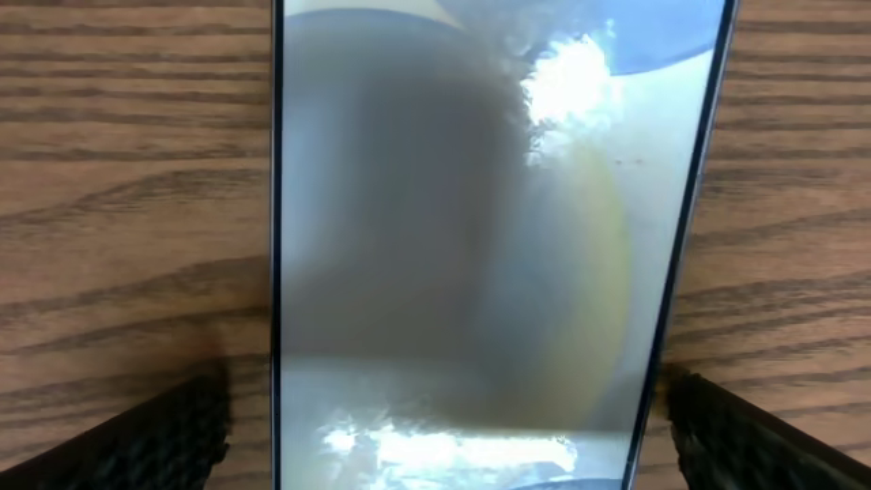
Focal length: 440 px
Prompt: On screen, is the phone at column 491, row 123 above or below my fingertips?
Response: Above.

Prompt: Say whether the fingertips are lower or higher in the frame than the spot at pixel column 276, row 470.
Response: Higher.

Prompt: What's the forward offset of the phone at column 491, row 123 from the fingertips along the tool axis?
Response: 14 millimetres.

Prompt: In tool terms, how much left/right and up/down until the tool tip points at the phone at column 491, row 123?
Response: Right 11 millimetres, up 56 millimetres.

